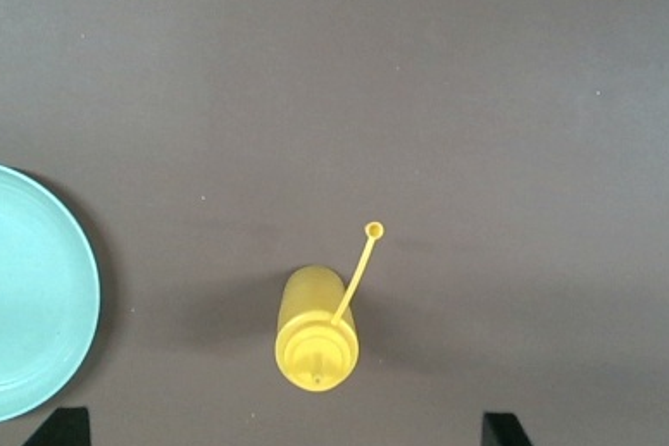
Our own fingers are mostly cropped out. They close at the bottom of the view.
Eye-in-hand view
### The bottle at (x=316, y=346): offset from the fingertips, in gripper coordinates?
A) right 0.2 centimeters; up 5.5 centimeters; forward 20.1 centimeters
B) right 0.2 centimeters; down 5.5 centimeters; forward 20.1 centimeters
B

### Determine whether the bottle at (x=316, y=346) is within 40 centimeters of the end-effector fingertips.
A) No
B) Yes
B

